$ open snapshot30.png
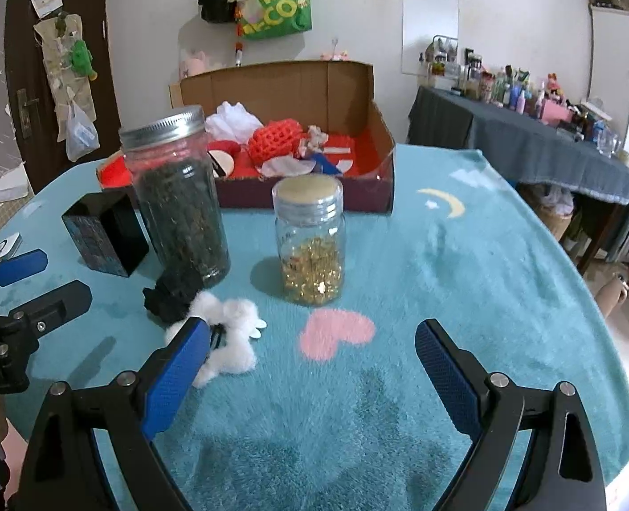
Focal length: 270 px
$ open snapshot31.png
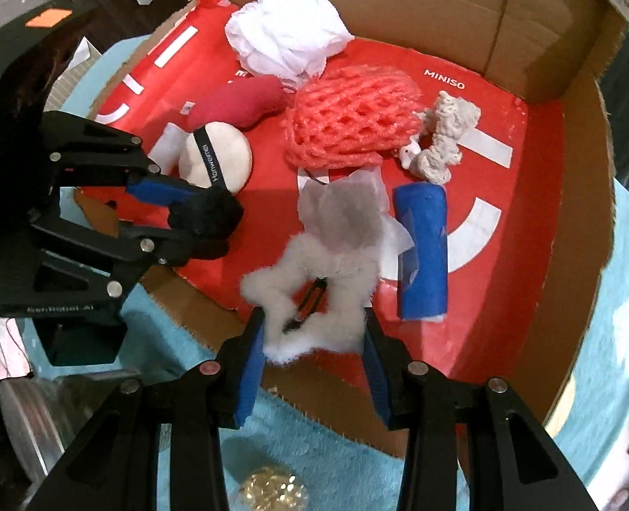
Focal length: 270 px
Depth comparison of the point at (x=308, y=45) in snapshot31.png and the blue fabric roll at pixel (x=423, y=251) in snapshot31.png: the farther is the point at (x=308, y=45) in snapshot31.png.
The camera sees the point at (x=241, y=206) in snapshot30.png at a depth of 278 millimeters.
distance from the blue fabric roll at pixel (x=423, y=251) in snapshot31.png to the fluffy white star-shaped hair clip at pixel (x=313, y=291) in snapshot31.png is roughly 59 millimeters
